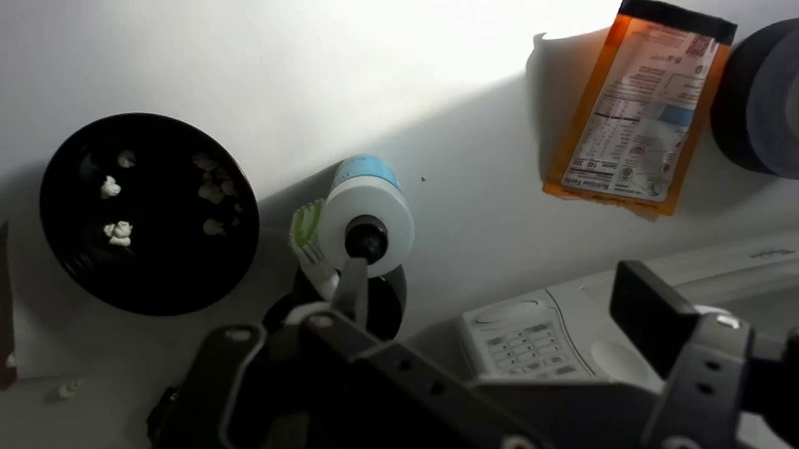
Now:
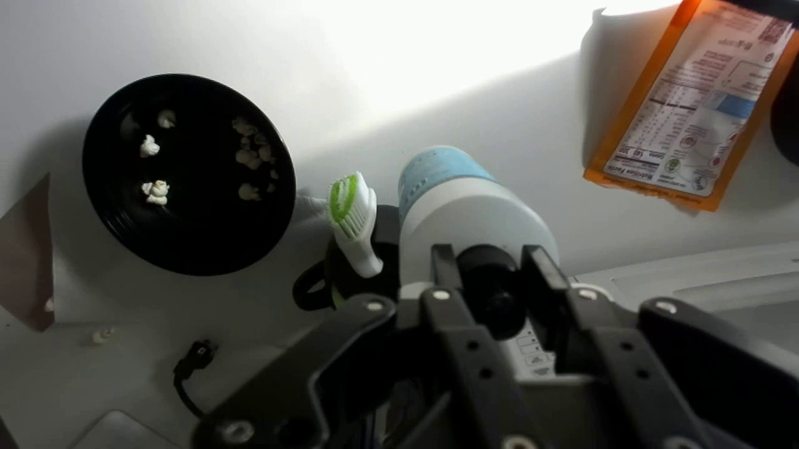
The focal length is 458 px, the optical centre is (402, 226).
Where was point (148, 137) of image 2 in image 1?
[109, 178]
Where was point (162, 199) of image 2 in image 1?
[125, 240]
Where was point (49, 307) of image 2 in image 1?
[10, 362]
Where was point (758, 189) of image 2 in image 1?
[709, 192]
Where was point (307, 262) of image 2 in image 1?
[277, 295]
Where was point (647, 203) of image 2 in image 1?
[606, 213]
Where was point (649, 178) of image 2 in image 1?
[605, 188]
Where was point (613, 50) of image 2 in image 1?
[556, 72]
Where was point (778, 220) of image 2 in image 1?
[731, 221]
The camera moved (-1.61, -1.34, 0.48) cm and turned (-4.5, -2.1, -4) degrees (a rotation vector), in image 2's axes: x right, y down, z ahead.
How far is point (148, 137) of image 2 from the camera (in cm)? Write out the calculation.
Match in image 1: (109, 178)
Lens distortion: small
With the camera's turn undone = (109, 178) rotated by (4.5, 2.1, 4) degrees = (134, 123)
Shift in x = 134 - 148 = -14 px
Pixels from centre = 134 - 402 = -268 px
Depth = (focal length · move right - pixels from centre · move ahead) / shift = (458 · (-1.61) - (-268) · 0.48) / (-14) = (-737.38 - (-128.64)) / (-14) = -608.74 / (-14) = 43.5 cm
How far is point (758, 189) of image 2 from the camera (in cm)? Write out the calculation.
Match in image 1: (709, 192)
Lens distortion: small
With the camera's turn undone = (709, 192) rotated by (4.5, 2.1, 4) degrees = (739, 177)
Shift in x = 739 - 758 = -19 px
Pixels from centre = 739 - 402 = 337 px
Depth = (focal length · move right - pixels from centre · move ahead) / shift = (458 · (-1.61) - 337 · 0.48) / (-19) = (-737.38 - 161.76) / (-19) = -899.14 / (-19) = 47.3 cm
